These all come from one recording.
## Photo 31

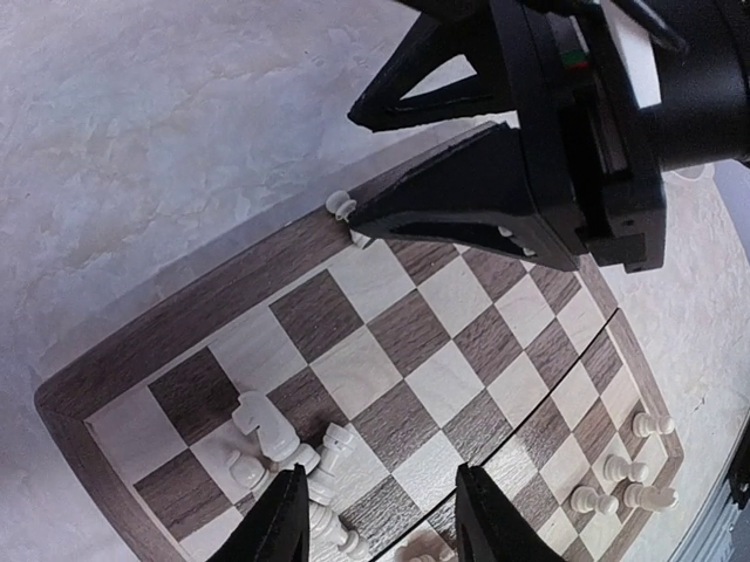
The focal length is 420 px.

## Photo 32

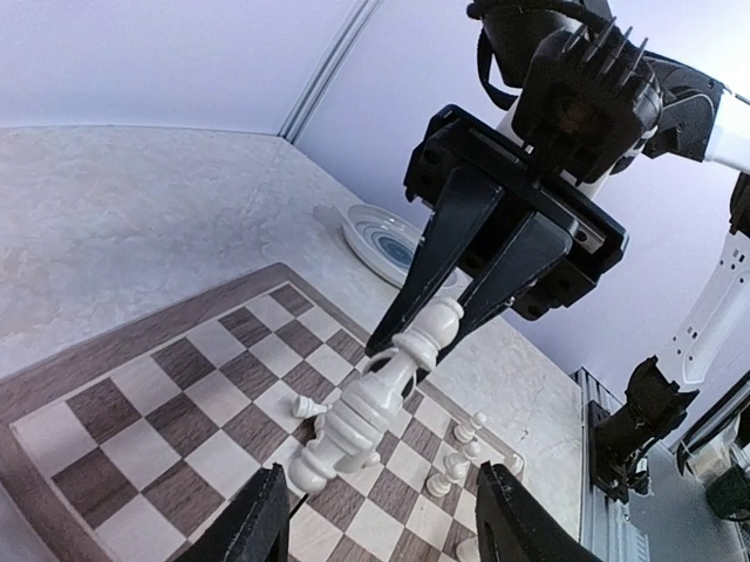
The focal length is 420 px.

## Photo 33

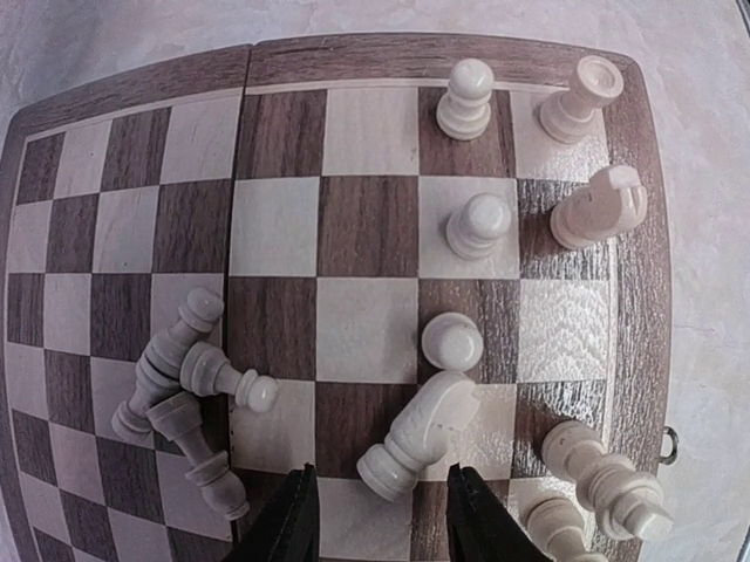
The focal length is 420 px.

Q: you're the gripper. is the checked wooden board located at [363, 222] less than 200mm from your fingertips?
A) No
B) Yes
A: B) Yes
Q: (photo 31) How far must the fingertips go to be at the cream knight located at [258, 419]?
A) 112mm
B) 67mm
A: B) 67mm
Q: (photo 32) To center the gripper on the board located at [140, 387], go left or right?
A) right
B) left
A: B) left
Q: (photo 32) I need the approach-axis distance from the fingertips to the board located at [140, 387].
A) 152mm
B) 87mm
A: B) 87mm
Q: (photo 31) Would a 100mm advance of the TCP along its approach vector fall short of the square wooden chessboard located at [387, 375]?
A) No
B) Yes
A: A) No
